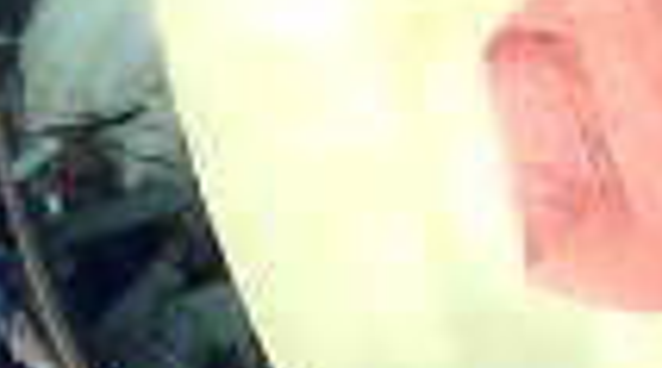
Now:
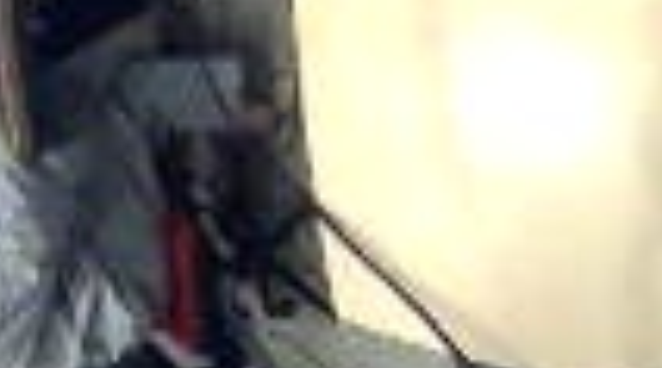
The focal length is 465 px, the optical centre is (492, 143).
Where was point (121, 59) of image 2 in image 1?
[155, 300]
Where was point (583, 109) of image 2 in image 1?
out of view
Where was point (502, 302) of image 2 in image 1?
out of view
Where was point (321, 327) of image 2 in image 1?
out of view
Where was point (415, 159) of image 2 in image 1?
out of view
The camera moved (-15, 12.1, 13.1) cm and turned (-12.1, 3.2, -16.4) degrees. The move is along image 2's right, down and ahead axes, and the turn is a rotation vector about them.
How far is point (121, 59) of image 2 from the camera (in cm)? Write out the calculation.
Same point in image 1: (155, 300)
Lens distortion: too large to triangulate
Depth by eye ≈ 90.4 cm
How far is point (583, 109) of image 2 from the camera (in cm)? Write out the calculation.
Same point in image 1: out of view, so can't triangulate
Depth by eye ≈ 22.5 cm
